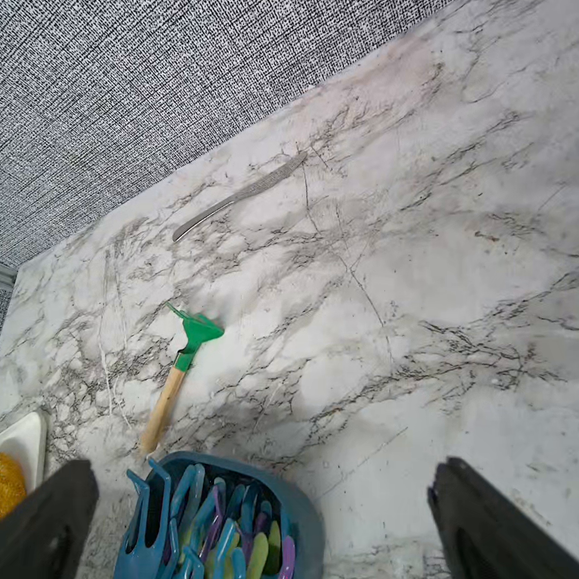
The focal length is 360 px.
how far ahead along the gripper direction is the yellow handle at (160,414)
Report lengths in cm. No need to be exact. The yellow handle at (160,414): 24 centimetres.
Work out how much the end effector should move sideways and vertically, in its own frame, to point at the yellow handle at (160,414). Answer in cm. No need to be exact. You'd move 12 centimetres to the left and 22 centimetres down.
